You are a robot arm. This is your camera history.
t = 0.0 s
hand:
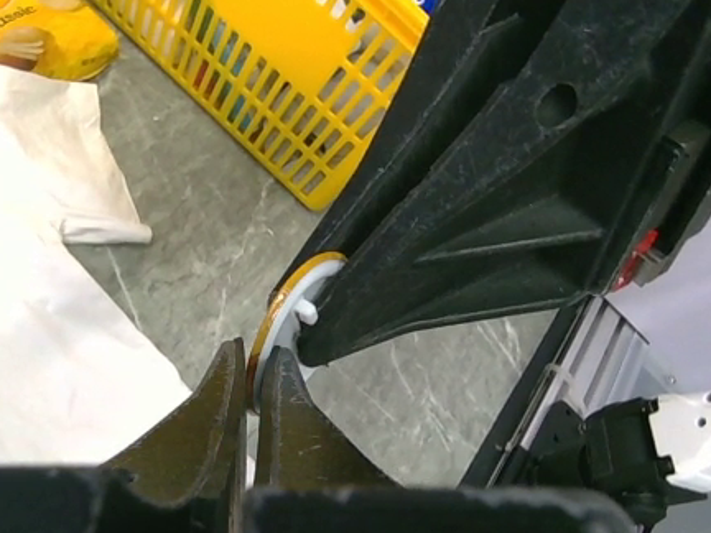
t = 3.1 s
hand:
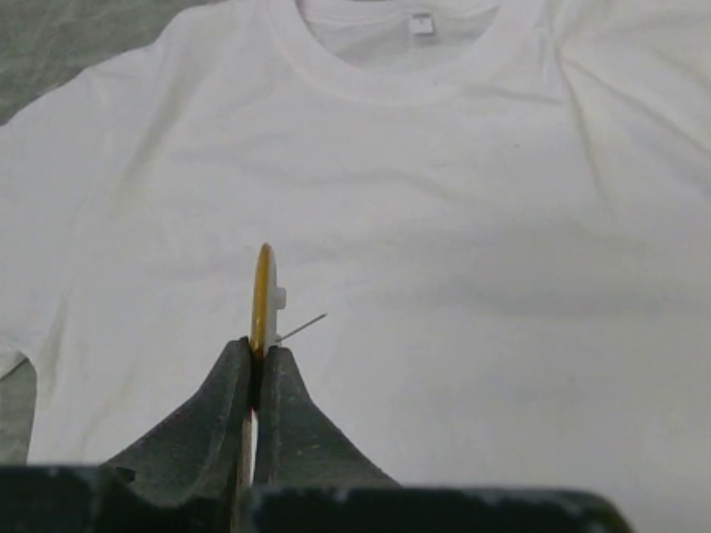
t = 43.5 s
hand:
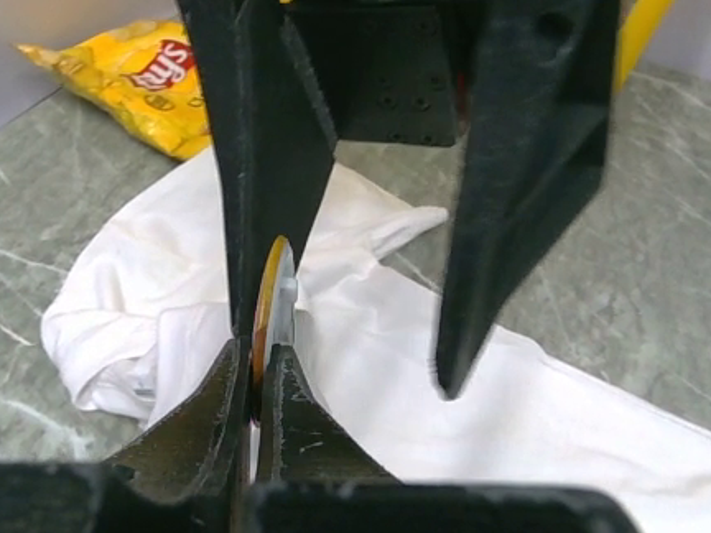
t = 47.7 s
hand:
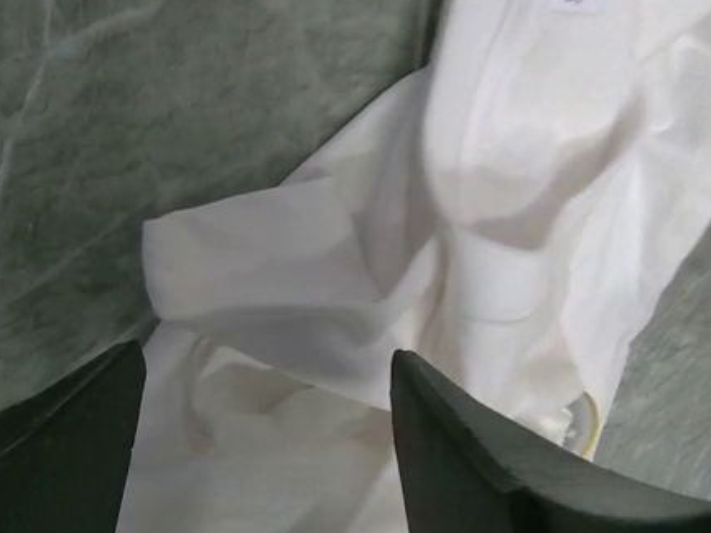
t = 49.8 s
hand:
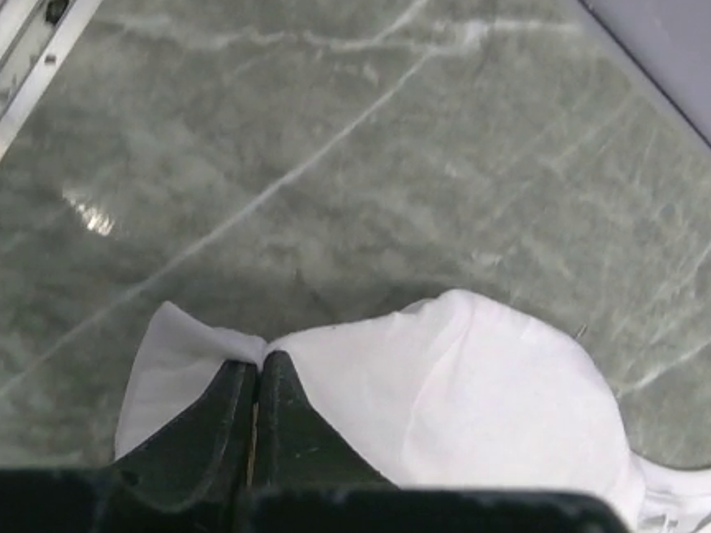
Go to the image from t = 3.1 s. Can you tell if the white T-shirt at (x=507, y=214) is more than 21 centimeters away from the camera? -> yes
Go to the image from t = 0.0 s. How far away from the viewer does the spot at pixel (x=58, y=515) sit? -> Its depth is about 3.1 centimeters.
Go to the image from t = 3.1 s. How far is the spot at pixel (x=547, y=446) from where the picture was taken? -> It's 33.7 centimeters away.
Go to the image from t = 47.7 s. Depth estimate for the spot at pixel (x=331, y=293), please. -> The spot at pixel (x=331, y=293) sits about 17.0 centimeters away.
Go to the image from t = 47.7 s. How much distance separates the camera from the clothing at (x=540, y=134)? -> About 20.8 centimeters from the camera.
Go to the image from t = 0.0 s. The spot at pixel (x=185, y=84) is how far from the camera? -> Estimated at 61.9 centimeters.
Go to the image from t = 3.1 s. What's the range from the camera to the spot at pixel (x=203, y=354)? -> 36.8 centimeters, roughly.
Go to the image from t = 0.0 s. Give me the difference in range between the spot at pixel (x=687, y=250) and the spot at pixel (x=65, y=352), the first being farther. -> About 30.7 centimeters.
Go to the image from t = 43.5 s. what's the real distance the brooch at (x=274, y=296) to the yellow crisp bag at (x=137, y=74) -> 47.6 centimeters or so.
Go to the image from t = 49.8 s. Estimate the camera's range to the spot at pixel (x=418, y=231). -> The camera is 29.8 centimeters from the spot at pixel (x=418, y=231).
